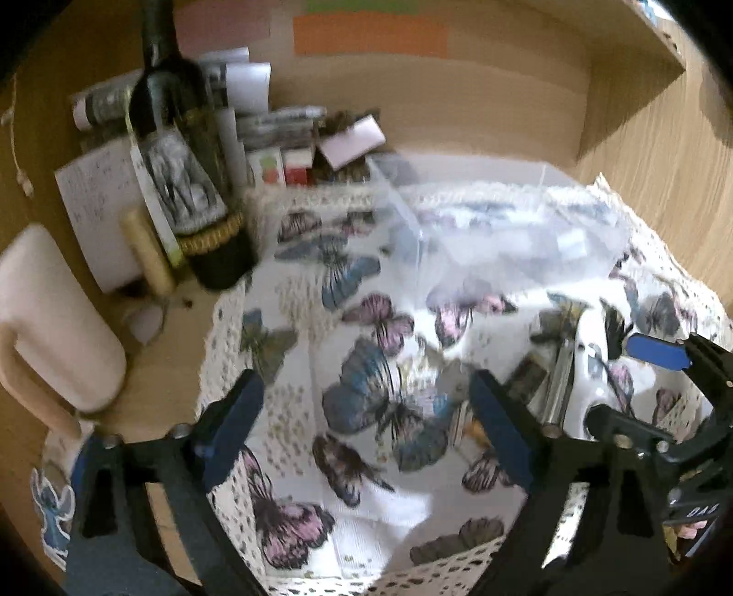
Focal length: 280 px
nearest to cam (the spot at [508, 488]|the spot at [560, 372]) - the spot at [508, 488]
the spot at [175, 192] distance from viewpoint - 0.165 m
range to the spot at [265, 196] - 0.259 m
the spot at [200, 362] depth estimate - 0.187 m
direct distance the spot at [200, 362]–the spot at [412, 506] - 0.179 m
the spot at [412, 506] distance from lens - 0.116 m
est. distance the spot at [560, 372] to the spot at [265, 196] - 0.300 m
